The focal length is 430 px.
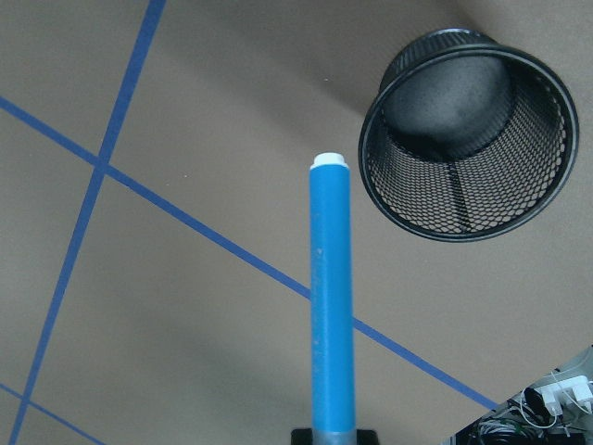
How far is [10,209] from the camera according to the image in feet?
1.322

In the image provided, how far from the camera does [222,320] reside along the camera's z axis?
1.376 feet

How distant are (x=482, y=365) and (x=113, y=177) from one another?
0.361 metres

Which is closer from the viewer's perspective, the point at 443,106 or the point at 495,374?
the point at 443,106

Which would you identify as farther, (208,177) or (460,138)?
(208,177)

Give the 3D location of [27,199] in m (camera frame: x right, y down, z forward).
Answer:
(-0.249, -0.020, 0.394)

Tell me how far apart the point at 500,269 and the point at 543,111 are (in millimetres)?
155

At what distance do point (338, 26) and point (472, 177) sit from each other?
0.125 m

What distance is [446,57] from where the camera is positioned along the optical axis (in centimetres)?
18.0

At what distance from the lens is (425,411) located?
423 mm

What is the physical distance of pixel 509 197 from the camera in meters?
0.220

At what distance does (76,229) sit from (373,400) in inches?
13.16

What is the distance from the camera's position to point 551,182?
19.6cm

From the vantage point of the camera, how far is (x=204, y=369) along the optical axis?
1.518 feet

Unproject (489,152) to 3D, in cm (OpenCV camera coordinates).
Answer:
(12.4, -4.4, 27.6)

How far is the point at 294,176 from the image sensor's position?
1.070 ft

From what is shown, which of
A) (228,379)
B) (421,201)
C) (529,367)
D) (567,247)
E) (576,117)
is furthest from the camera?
(228,379)

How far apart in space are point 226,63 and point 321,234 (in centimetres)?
19.4

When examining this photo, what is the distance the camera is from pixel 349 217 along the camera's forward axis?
0.151 m

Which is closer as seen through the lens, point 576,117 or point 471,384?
point 576,117

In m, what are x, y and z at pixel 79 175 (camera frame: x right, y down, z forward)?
(-0.187, -0.039, 0.368)

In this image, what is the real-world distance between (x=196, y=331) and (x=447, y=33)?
346mm

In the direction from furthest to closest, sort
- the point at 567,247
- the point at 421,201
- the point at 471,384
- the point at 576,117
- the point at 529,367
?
1. the point at 471,384
2. the point at 529,367
3. the point at 567,247
4. the point at 421,201
5. the point at 576,117
